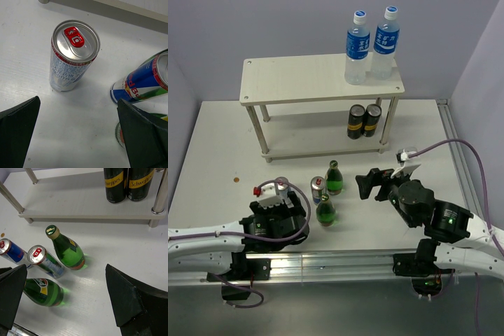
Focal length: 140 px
1. Work out how far the gripper fingertips are from the green bottles at column 43, row 291.
The green bottles at column 43, row 291 lies roughly 0.182 m from the fingertips.
